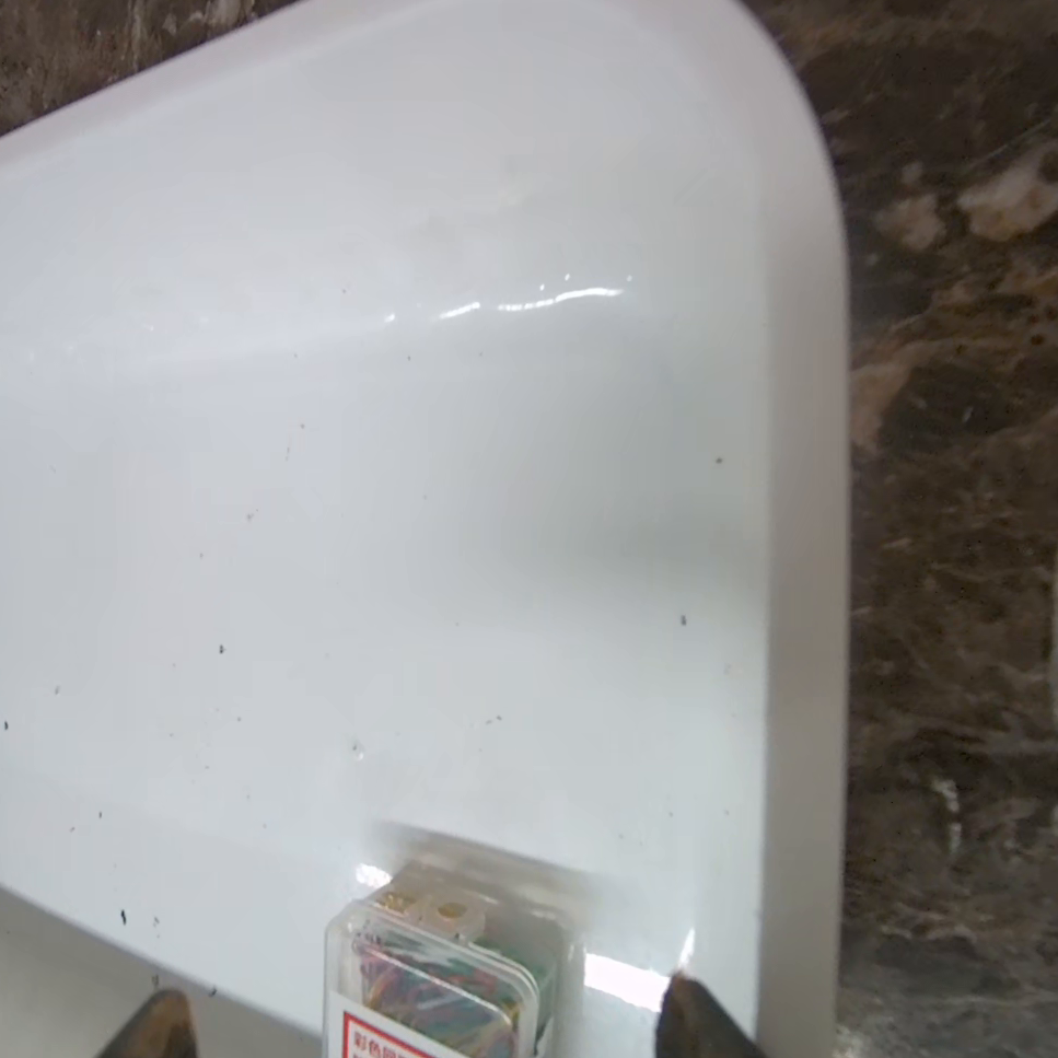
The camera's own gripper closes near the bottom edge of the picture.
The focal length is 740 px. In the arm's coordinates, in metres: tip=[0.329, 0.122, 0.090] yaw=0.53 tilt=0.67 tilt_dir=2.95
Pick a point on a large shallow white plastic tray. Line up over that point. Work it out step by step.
Large shallow white plastic tray: at (270, 456)
Where the gripper would land: (610, 851)
Gap right in the picture ≈ -0.094 m
Gap up in the picture ≈ 0.086 m
Picture right, in the arm's axes = (cos(yaw), sin(yaw)) = (cos(0.53), sin(0.53)) = (0.863, 0.506)
Picture up, in the arm's axes = (-sin(yaw), cos(yaw)) = (-0.506, 0.863)
Move = gap right · picture right + gap up · picture up = -0.094 · (0.863, 0.506) + 0.086 · (-0.506, 0.863) = (-0.125, 0.027) m
Goal = tip + move = (0.329, 0.122) + (-0.125, 0.027) = (0.204, 0.149) m
Distance to move = √((-0.125)² + 0.027²) = 0.128 m
Lined up to begin with (within 0.02 m)? 0.128 ≥ 0.02, so no
